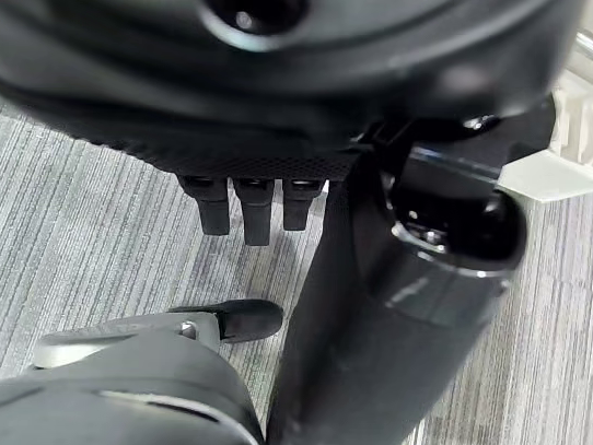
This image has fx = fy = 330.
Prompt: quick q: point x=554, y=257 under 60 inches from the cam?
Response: Yes.

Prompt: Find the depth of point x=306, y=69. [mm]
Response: 51 millimetres.

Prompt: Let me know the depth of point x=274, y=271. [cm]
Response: That's 55.7 centimetres.

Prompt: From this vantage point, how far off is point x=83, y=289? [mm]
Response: Depth: 481 millimetres.

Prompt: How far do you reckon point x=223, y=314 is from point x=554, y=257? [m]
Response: I get 0.699 metres.

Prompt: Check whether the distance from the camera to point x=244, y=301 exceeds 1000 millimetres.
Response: No.

